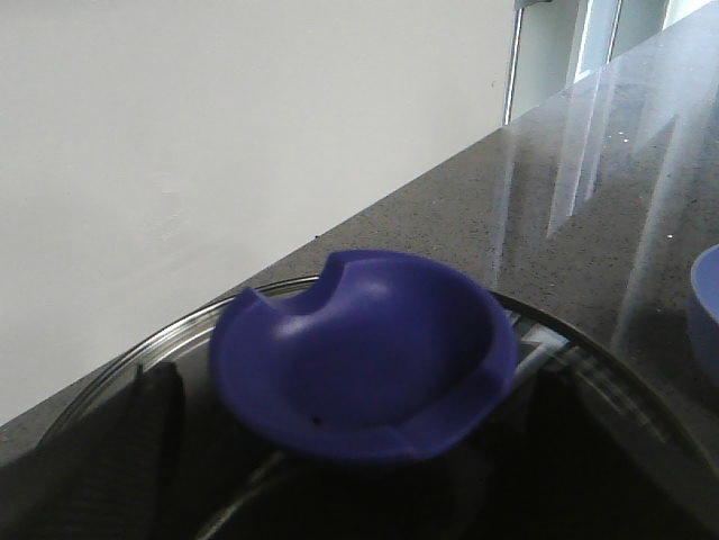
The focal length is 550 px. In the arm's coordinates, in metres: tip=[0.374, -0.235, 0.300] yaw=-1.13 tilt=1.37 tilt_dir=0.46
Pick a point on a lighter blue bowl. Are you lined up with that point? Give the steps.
Lighter blue bowl: pixel (700, 295)
Where the gripper would land if lowered vertically: (358, 405)
Error right in the image ≈ 0.184 m
Error up in the image ≈ 0.171 m
Image right, in the arm's axes = (cos(yaw), sin(yaw)) = (cos(-1.13), sin(-1.13)) = (0.427, -0.904)
Image up, in the arm's axes = (-sin(yaw), cos(yaw)) = (0.904, 0.427)
Move = error right × image right + error up × image up = 0.184 × (0.427, -0.904) + 0.171 × (0.904, 0.427) = (0.233, -0.093) m
New position = tip + move = (0.374, -0.235) + (0.233, -0.093) = (0.607, -0.328) m
Length of the move = √(0.233² + (-0.093)²) = 0.251 m
Lined up (within 0.02 m)? 0.251 ≥ 0.02, so no
